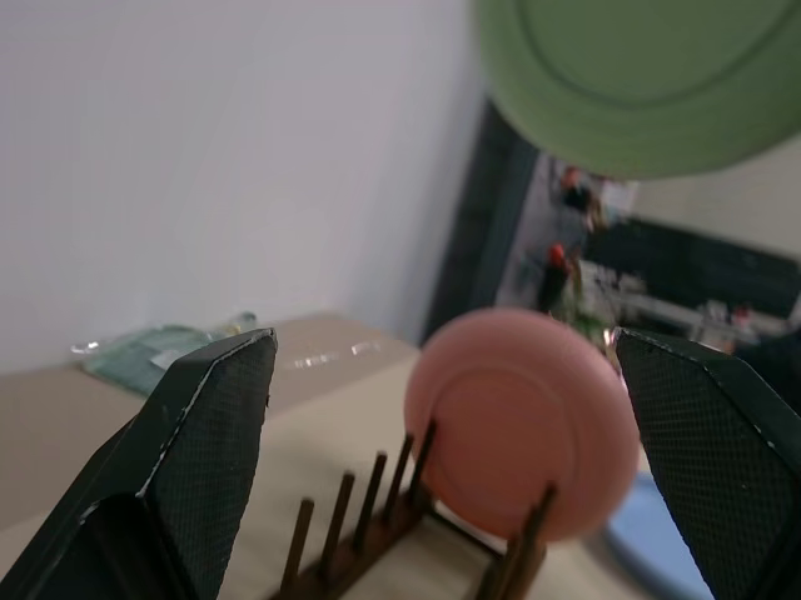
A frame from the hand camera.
(1) Ignore everything else; how wide is the pink plate near (527, 403)?
Solution: Best guess: 7.1in.
